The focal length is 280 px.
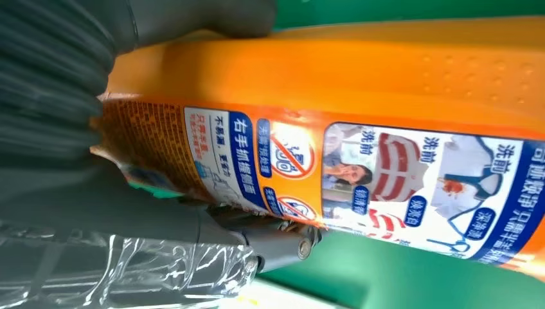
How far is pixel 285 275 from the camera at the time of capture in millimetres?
318

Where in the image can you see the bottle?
(385, 71)
